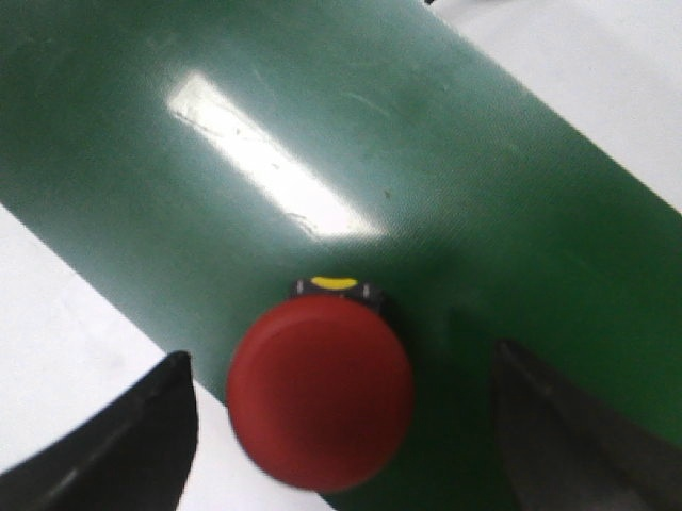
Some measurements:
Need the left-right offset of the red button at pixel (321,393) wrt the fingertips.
0.7cm to the left
